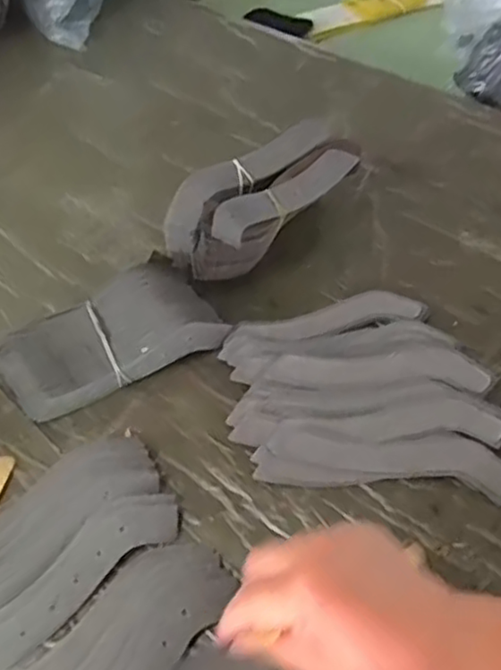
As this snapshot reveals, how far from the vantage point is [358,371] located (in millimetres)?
511

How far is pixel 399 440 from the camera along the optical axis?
0.479m

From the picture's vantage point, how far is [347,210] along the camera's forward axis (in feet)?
2.093

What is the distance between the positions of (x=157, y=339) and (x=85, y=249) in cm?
16.8

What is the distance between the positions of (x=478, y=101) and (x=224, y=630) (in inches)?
23.97

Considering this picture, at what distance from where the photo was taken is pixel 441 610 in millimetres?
336

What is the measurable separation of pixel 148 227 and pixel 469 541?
391 mm

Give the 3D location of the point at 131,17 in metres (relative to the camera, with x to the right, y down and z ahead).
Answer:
(-0.155, -0.412, 0.867)

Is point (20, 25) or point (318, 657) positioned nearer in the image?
point (318, 657)

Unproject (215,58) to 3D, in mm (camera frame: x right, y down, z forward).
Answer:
(-42, -328, 796)

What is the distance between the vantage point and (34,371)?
0.514 meters

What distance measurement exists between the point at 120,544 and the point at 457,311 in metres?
0.321

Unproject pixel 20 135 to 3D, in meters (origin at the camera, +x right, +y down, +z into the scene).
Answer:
(-0.253, -0.219, 0.729)

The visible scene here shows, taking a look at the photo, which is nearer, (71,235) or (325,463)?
(325,463)

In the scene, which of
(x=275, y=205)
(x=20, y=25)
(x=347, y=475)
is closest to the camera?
(x=347, y=475)

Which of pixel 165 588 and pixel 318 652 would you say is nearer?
pixel 318 652

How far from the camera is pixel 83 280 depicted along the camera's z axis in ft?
1.971

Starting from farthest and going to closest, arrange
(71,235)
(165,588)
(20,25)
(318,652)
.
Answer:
(20,25)
(71,235)
(165,588)
(318,652)

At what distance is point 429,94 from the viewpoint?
0.731 meters

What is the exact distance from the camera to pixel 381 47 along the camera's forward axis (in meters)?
0.889

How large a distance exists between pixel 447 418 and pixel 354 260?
0.180 m

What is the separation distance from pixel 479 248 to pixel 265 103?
0.989ft

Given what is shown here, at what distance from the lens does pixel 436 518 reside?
1.483 feet
